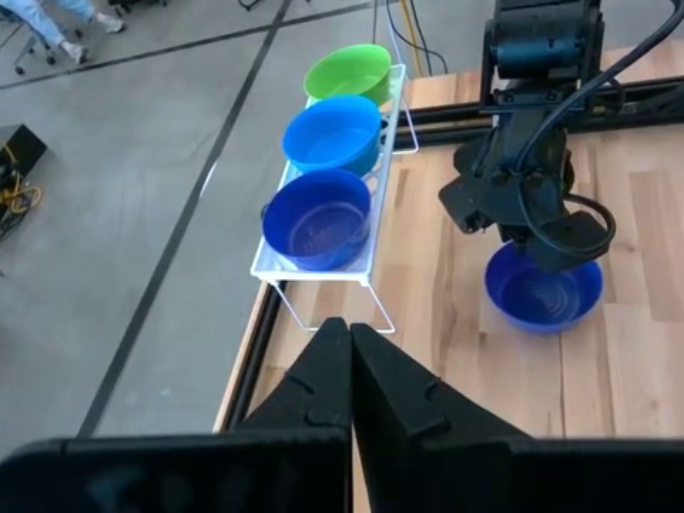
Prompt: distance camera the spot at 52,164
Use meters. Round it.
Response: approx. 2.88 meters

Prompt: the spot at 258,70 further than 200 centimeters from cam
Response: yes

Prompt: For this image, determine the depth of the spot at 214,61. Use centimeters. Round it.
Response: approx. 303 centimeters

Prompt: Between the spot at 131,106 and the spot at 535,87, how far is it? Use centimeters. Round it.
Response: approx. 318 centimeters

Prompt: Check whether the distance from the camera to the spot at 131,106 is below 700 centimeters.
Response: yes

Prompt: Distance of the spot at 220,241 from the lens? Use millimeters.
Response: approx. 1992 millimeters

